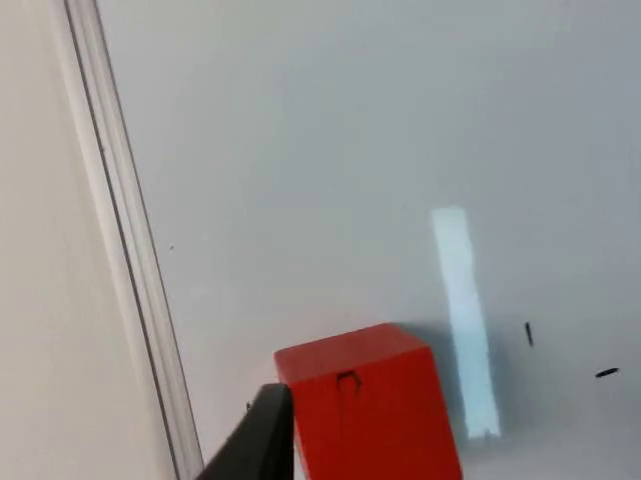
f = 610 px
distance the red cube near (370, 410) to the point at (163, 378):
9.0 cm.
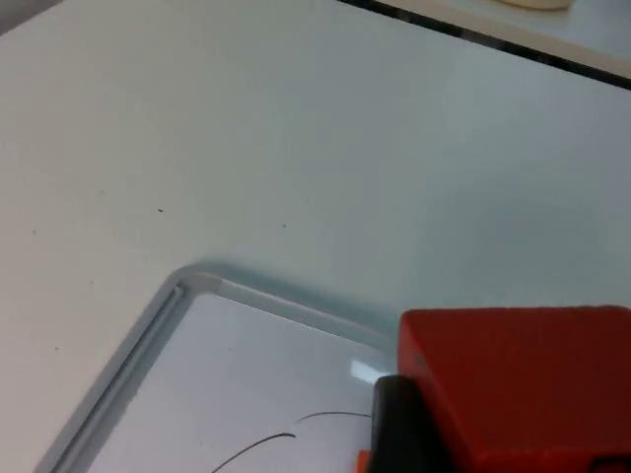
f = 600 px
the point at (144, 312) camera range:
29.4 cm.
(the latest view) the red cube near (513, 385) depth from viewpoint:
10.4 cm.
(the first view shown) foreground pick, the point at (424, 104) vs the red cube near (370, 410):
The red cube near (370, 410).
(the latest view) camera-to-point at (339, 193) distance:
39.9 cm.
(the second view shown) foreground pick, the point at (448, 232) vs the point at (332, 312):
The point at (332, 312).
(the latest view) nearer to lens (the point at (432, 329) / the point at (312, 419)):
The point at (432, 329).
